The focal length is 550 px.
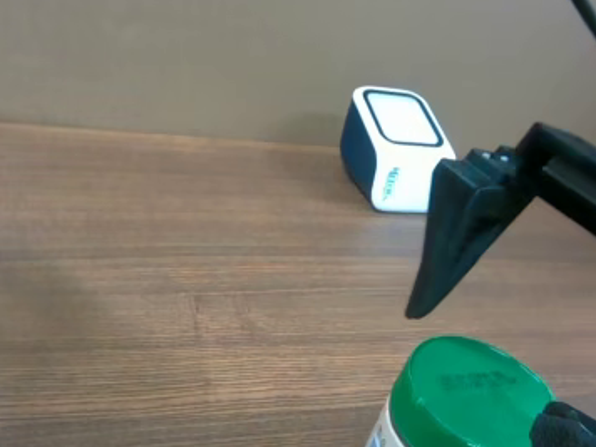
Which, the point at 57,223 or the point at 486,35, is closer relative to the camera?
the point at 57,223

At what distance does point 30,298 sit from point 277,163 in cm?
31.8

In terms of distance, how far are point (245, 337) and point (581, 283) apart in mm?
330

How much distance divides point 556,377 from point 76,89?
0.506 meters

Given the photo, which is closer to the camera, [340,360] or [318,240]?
[340,360]

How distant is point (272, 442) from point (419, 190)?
0.326 meters

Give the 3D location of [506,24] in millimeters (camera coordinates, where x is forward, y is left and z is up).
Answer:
(650, -236, 227)

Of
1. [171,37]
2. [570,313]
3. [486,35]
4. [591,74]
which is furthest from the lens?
[591,74]

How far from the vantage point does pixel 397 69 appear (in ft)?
2.111

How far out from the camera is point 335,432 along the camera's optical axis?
0.300 m

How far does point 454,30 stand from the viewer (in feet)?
2.092

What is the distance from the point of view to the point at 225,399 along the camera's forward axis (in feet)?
0.993

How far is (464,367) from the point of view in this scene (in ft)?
0.793

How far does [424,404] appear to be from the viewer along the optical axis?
0.711ft

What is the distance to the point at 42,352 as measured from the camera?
0.300 metres

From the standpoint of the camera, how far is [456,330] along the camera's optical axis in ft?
1.332

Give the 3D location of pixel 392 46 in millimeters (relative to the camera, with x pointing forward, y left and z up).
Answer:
(627, -104, 198)

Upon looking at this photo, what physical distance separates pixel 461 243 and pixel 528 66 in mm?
534

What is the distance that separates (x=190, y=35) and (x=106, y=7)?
8.6 centimetres

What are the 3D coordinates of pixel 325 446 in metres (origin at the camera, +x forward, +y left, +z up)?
(0.291, -0.014, -0.120)

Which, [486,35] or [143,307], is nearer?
[143,307]

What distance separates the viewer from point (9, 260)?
36.0 centimetres

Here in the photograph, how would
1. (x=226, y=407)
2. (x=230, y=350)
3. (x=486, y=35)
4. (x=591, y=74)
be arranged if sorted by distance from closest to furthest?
1. (x=226, y=407)
2. (x=230, y=350)
3. (x=486, y=35)
4. (x=591, y=74)
